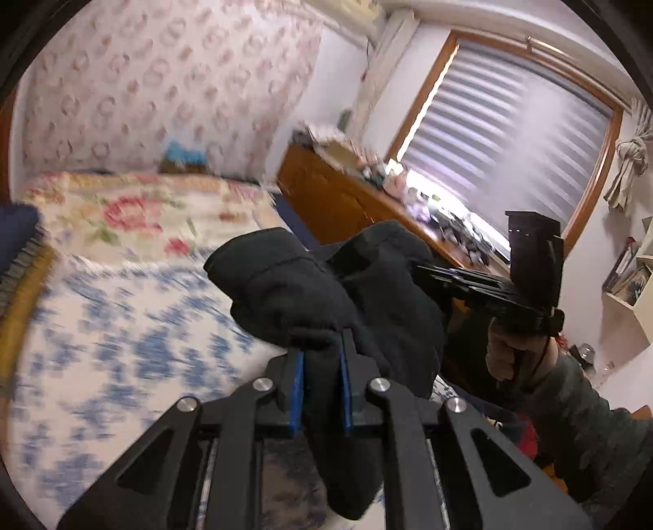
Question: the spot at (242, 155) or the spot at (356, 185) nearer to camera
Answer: spot at (356, 185)

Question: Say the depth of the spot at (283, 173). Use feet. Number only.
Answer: 6.9

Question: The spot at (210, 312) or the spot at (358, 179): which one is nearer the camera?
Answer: spot at (210, 312)

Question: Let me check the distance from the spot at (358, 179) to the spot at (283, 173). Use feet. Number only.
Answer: 2.7

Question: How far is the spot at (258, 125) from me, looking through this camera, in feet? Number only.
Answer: 5.6

